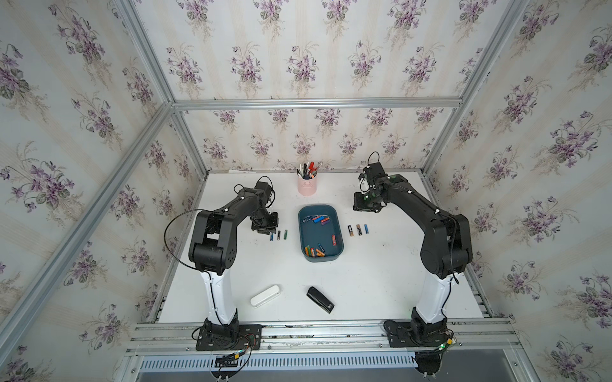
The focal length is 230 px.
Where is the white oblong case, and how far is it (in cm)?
(258, 299), 79.3 cm
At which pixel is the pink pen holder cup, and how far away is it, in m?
(306, 188), 1.096 m
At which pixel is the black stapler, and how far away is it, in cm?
(323, 303), 78.5 cm
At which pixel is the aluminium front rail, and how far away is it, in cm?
(495, 336), 75.5 cm
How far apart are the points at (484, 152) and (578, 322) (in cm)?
56.0
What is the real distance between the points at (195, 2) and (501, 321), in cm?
145.4
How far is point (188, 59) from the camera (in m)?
0.848
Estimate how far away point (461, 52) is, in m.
0.846
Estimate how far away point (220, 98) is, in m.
0.969
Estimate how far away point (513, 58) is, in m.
0.771
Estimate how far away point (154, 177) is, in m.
0.892
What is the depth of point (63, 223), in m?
0.553
